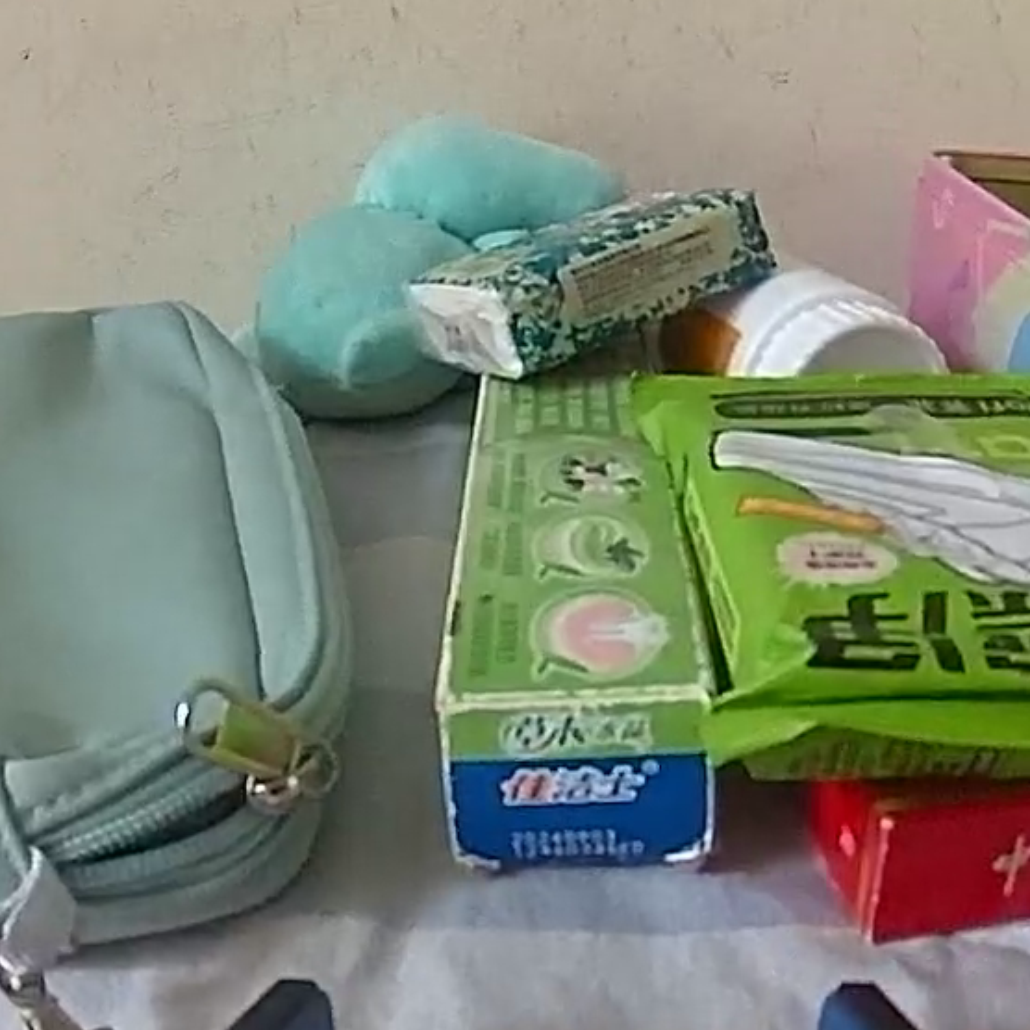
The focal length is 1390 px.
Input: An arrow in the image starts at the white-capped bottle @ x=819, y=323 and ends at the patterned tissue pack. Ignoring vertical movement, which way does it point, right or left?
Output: left
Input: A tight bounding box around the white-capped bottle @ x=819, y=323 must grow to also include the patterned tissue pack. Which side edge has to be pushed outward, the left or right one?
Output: left
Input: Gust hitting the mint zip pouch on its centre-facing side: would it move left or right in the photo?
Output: left
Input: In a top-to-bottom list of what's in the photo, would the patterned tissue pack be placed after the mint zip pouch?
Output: no
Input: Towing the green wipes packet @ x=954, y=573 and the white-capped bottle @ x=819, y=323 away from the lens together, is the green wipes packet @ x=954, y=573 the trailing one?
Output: yes
